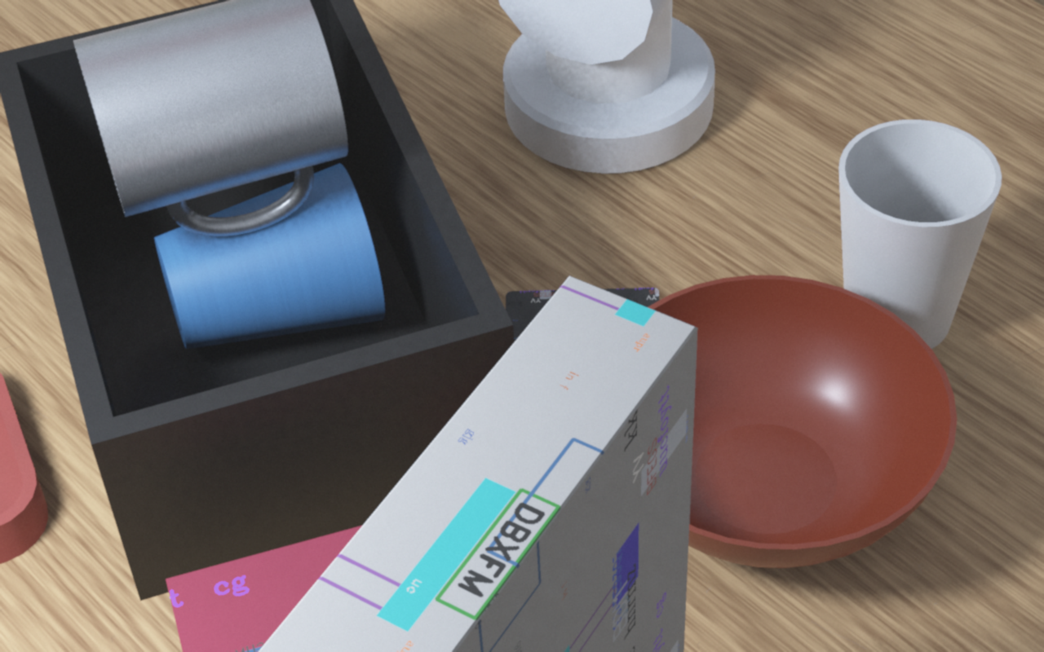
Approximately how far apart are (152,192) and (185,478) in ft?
0.460

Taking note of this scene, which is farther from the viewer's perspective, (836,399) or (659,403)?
(836,399)

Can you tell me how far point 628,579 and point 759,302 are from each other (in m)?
0.329

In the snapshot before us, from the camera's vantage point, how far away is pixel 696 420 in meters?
0.991

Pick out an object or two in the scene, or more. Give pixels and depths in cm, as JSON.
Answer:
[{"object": "mug", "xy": [215, 107], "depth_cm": 89.9}]

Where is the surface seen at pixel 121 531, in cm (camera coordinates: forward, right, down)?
(89.5, -18.9, 9.7)

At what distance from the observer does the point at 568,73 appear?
3.681 feet

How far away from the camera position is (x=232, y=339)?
1.011 meters

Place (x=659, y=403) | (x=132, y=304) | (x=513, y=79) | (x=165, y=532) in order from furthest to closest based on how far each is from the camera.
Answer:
(x=513, y=79) > (x=132, y=304) > (x=165, y=532) > (x=659, y=403)

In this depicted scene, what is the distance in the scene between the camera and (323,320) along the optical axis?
101.3 centimetres

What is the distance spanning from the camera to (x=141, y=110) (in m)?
0.891

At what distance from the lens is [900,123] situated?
0.995 meters

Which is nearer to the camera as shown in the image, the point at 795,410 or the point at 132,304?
the point at 795,410

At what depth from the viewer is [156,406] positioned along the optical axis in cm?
86.2

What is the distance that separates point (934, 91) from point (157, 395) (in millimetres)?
512

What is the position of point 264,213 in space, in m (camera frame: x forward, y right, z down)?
(0.985, -0.134, -0.058)

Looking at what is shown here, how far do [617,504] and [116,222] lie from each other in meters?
0.557

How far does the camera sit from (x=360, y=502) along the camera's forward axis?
94.0 cm
